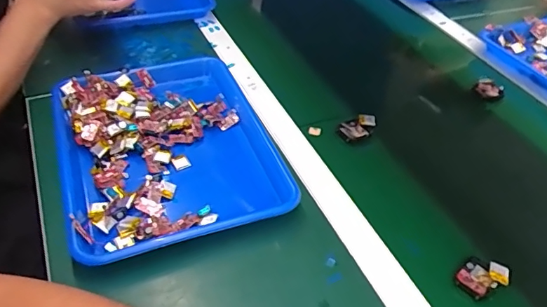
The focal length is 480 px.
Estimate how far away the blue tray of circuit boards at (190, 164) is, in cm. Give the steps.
Opposite edges: (68, 250), (297, 184)
Physical span ≈ 30.7 cm
Apparent span = √((297 − 68)² + (250 − 184)²) = 238 px
Distance from the camera = focal length × physical span / apparent span = 480 × 30.7 / 238 = 61.9 cm
